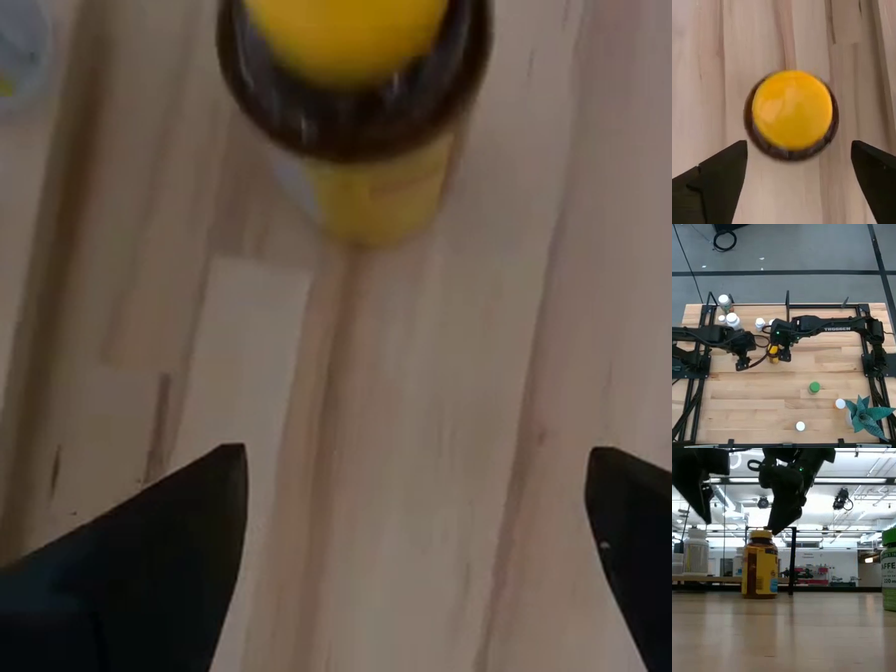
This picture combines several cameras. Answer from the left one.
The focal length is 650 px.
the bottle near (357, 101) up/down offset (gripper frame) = 6 centimeters up.
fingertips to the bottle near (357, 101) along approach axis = 7 centimeters.
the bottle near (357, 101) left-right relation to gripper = Left.
